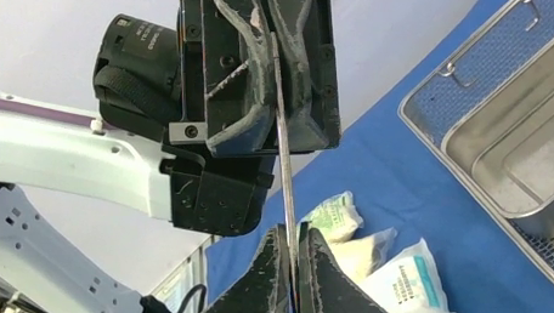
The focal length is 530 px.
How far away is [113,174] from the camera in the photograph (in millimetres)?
371

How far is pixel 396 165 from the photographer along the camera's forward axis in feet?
2.079

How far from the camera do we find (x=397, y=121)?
691 millimetres

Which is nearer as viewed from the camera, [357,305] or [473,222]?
[357,305]

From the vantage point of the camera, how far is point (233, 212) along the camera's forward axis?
36.0 centimetres

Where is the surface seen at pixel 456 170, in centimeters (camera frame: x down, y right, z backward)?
(1.3, 16.1, -46.3)

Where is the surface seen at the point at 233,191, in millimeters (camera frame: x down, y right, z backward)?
(23, -28, -348)

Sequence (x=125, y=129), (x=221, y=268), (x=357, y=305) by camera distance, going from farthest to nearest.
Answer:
(x=221, y=268), (x=125, y=129), (x=357, y=305)

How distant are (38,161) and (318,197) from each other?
41.3 cm

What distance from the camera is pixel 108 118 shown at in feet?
1.142

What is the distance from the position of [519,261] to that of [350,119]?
0.465 metres

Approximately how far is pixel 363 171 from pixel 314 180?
0.102 metres

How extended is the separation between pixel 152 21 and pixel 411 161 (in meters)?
0.412

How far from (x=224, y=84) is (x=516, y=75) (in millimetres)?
384

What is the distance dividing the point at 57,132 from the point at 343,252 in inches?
12.79

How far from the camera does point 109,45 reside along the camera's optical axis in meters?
0.317

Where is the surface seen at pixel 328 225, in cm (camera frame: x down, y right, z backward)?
(8.1, 6.2, -61.6)

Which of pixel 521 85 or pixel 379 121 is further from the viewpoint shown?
pixel 379 121

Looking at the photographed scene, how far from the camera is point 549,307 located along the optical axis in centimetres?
37.3

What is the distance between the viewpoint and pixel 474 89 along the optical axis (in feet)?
1.904

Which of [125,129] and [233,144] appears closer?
[233,144]

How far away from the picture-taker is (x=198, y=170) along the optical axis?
1.149 ft

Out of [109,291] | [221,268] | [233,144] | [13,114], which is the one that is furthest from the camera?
[221,268]
